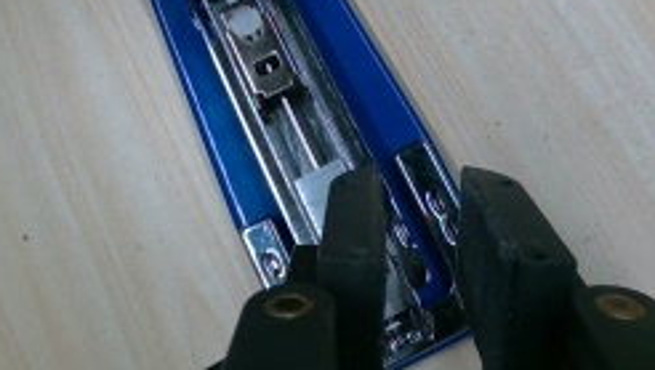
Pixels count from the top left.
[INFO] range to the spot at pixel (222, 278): 6.5 inches.
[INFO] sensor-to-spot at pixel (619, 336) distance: 2.5 inches.
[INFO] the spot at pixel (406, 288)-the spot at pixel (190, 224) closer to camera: The spot at pixel (406, 288).
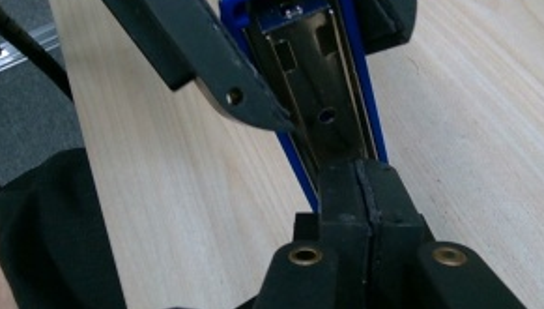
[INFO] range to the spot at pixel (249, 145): 8.4 inches.
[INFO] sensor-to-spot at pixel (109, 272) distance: 9.1 inches.
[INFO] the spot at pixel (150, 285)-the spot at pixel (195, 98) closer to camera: The spot at pixel (150, 285).
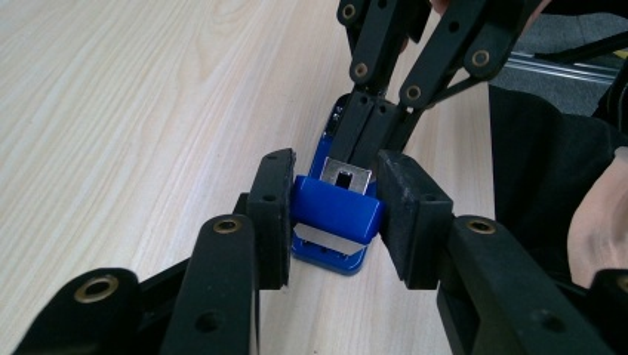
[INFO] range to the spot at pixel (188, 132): 9.8 inches.
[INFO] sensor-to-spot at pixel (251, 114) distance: 10.2 inches.
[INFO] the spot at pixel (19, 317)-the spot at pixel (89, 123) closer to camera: The spot at pixel (19, 317).
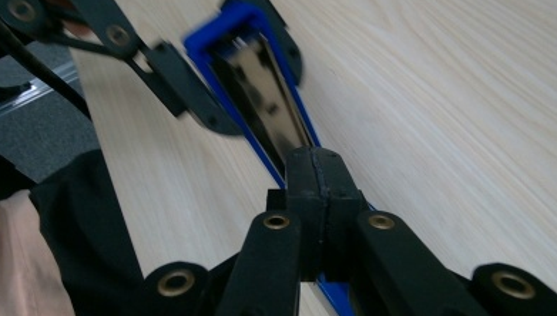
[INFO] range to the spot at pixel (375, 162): 7.8 inches.
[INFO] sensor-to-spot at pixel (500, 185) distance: 7.1 inches.
